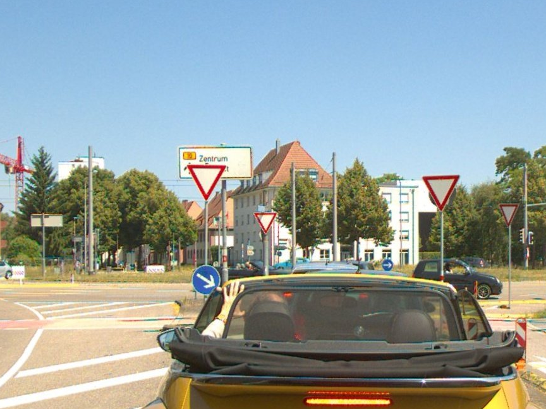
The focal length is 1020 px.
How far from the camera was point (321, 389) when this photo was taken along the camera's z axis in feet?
10.8

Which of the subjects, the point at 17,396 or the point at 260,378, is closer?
the point at 260,378

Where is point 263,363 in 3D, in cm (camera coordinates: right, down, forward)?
(-3, 54, 363)

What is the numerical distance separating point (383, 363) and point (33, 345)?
55.7ft

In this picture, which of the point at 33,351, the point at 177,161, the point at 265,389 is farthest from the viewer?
the point at 177,161

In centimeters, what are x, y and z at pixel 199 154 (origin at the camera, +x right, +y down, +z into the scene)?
(-181, -117, 2565)

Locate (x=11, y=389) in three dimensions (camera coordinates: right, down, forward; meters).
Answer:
(-3.22, 2.19, 12.78)

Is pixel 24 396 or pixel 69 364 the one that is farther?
pixel 69 364

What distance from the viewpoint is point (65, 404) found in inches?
439

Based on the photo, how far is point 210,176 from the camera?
2152 cm

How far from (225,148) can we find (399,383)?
884 inches

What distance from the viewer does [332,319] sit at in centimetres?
460

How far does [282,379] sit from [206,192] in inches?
706

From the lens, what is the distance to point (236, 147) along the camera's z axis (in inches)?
1012

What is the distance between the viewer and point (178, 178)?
82.3ft

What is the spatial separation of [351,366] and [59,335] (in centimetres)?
1928

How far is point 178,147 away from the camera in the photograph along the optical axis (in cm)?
2536

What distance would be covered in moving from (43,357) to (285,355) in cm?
1398

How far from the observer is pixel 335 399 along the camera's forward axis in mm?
3440

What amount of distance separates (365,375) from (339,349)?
241mm

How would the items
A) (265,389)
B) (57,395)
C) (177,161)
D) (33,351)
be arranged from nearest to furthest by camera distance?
1. (265,389)
2. (57,395)
3. (33,351)
4. (177,161)

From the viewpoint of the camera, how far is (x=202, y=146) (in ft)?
84.3

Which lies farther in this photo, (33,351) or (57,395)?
(33,351)
